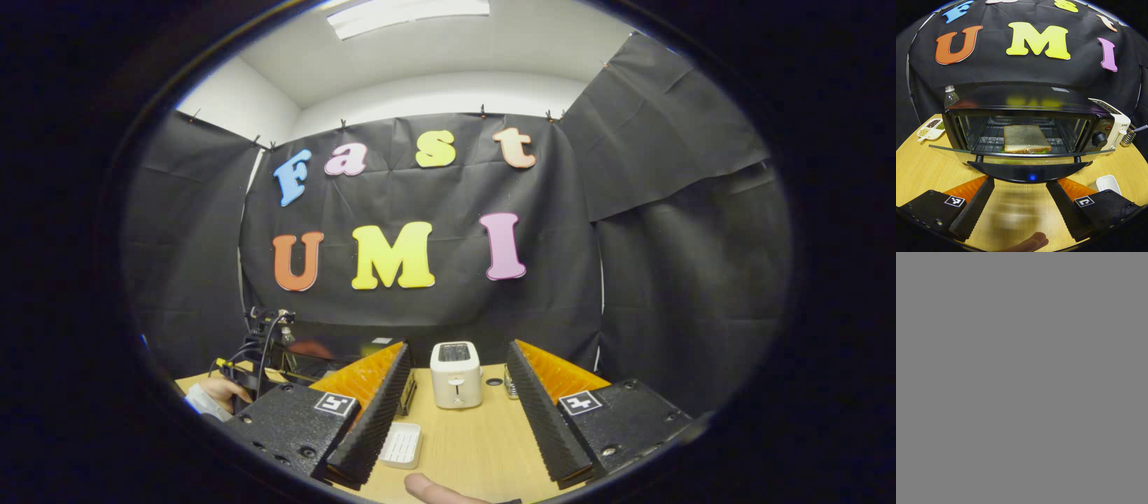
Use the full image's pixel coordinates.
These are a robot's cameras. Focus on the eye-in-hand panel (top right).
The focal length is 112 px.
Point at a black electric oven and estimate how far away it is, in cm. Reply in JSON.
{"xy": [1023, 115], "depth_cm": 16.0}
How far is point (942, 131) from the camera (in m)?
0.376
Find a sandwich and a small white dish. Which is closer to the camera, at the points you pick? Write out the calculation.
Sandwich: at (1026, 139), depth ≈ 25.6 cm
Small white dish: at (1107, 183), depth ≈ 18.7 cm
Comparison: 18.7 < 25.6
Closer to the camera: small white dish
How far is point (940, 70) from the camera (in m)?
0.423
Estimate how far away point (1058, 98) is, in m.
0.211
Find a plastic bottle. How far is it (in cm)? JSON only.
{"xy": [950, 95], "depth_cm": 27.7}
